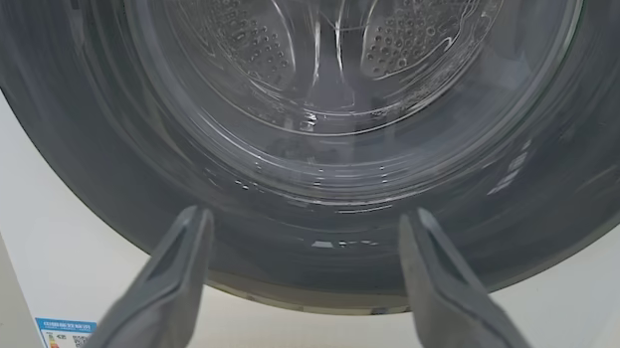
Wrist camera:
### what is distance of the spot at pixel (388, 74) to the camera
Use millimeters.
369 mm

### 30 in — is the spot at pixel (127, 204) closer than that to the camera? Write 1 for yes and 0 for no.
1

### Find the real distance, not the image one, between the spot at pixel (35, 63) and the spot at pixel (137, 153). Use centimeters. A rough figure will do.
9 cm

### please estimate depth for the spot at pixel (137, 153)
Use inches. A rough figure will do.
14 in

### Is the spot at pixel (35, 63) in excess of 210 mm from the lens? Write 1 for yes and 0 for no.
1

